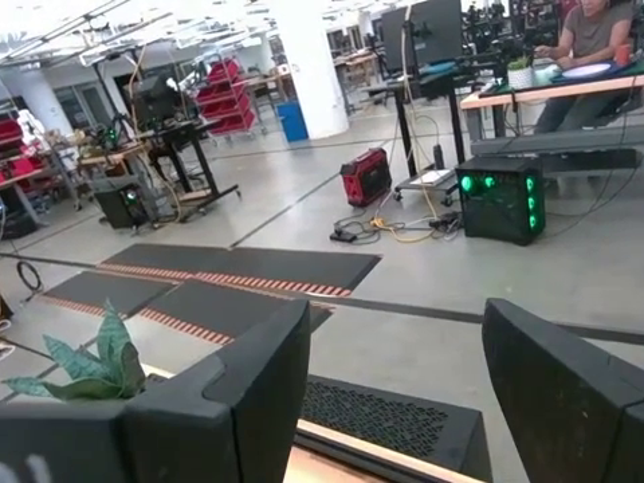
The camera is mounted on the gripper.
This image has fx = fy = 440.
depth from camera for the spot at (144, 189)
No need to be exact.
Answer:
577 cm
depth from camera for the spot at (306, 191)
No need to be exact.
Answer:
543 cm
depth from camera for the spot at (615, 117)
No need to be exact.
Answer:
294 cm
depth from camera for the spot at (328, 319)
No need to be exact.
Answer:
274 cm
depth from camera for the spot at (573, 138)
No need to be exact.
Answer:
296 cm
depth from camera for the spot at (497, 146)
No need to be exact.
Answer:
327 cm
